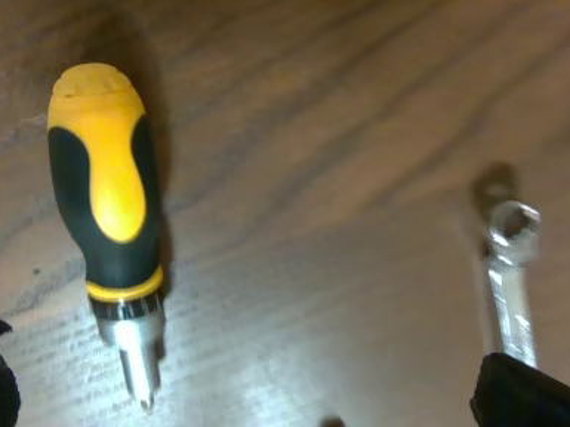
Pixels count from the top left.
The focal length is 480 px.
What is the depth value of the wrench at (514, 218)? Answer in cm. 17.1 cm
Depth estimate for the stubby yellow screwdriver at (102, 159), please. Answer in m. 0.127 m
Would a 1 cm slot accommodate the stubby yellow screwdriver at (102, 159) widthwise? no
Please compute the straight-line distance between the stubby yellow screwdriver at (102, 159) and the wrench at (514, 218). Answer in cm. 14.2 cm
